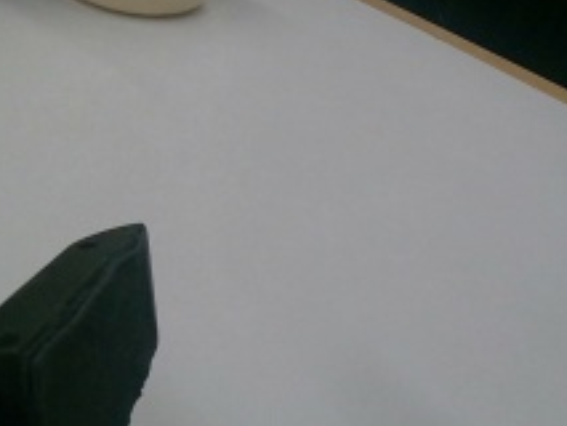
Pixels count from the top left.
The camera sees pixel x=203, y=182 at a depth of 0.26 m.
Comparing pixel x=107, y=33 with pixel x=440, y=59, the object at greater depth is pixel x=440, y=59.
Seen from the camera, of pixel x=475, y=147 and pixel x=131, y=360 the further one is pixel x=475, y=147.
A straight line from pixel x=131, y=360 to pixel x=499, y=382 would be 0.15 m long.
